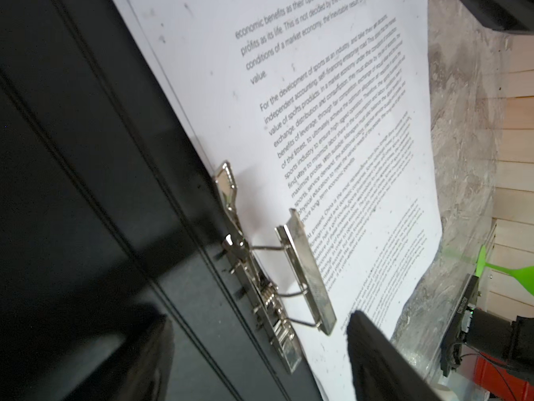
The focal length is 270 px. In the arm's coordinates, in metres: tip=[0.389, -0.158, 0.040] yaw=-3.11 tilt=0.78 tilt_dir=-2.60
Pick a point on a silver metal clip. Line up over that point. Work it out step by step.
Silver metal clip: at (260, 289)
Going straight down, the gripper lands at: (218, 298)
Offset right in the image ≈ 0.021 m
Offset up in the image ≈ -0.002 m
Image right, in the arm's axes = (cos(yaw), sin(yaw)) = (cos(-3.11), sin(-3.11)) = (-1.000, -0.032)
Image up, in the arm's axes = (-sin(yaw), cos(yaw)) = (0.032, -1.000)
Move = offset right · image right + offset up · image up = 0.021 · (-1.000, -0.032) + (-0.002) · (0.032, -1.000) = (-0.021, 0.001) m
Target = tip + move = (0.389, -0.158) + (-0.021, 0.001) = (0.368, -0.157) m
Length of the move = √((-0.021)² + 0.001²) = 0.021 m
Already lined up (within 0.02 m)? 0.021 ≥ 0.02, so no
